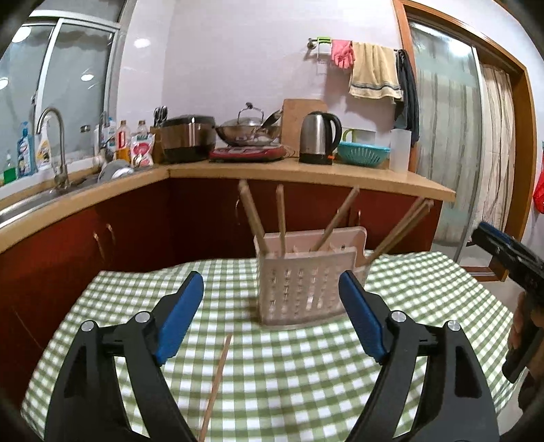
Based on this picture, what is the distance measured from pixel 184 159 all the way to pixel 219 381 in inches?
36.03

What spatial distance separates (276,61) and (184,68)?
26.81 inches

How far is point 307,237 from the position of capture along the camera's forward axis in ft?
1.072

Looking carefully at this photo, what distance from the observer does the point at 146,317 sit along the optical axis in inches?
2.73

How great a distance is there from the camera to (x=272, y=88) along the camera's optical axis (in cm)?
108.8

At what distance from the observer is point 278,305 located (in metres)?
0.295

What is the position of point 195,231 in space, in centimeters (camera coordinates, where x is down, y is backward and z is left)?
(4.6, -87.2, 32.8)

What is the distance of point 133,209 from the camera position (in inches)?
25.01

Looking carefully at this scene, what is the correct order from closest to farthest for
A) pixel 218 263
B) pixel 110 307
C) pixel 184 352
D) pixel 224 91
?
pixel 184 352 → pixel 110 307 → pixel 218 263 → pixel 224 91

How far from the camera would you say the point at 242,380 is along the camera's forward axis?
22.1 cm

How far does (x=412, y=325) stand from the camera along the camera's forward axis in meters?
0.065

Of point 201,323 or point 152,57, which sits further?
point 152,57

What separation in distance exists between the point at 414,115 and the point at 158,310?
1.261 m

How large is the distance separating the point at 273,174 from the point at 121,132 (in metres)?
0.877

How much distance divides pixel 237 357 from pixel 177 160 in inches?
35.22

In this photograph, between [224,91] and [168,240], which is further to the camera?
[224,91]

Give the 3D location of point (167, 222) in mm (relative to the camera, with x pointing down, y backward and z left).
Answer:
(8, -836, 451)

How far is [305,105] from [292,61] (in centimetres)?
30.8

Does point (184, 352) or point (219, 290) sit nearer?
point (184, 352)

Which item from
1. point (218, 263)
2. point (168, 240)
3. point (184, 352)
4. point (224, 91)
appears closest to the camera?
point (184, 352)

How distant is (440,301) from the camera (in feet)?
1.078

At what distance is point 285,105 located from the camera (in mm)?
1085

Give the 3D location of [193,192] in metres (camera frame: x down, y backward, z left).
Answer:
(-0.113, -0.807, 0.316)
